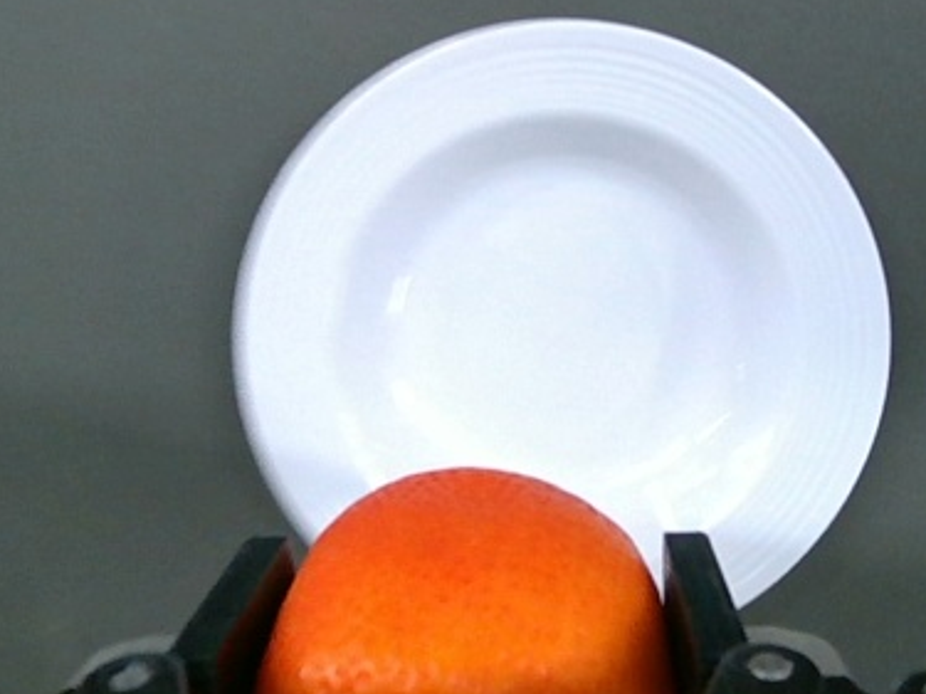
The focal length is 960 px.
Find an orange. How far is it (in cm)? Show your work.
Position in the image: (463, 655)
Edges: (267, 654), (667, 654)
Size in the image = 667 − 267 = 400 px
True size ≈ 5.6 cm
Distance from the camera = focal length × true size / size in the image = 960 × 5.6 / 400 = 13.4 cm
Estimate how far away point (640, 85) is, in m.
0.329
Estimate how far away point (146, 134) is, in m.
0.360
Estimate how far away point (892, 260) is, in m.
0.358
